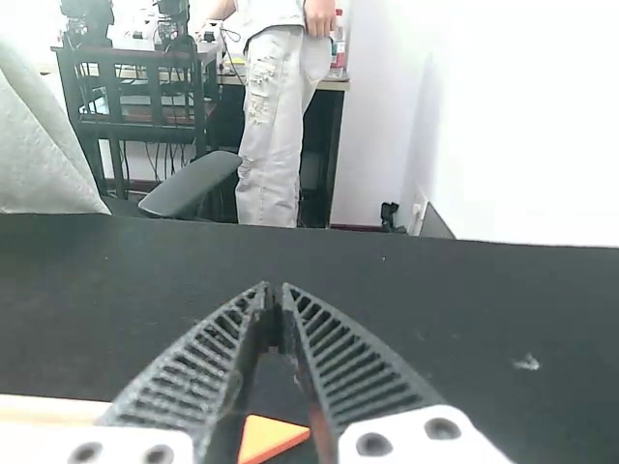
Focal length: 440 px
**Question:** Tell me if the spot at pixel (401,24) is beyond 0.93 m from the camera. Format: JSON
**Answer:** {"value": true}

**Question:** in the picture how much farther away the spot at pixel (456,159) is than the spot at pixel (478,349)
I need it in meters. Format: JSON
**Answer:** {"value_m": 1.00}

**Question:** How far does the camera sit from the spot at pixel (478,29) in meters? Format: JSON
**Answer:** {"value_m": 1.20}

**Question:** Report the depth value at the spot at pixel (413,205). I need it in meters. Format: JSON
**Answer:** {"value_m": 1.69}

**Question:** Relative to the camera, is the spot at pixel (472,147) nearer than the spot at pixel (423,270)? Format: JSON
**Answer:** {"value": false}

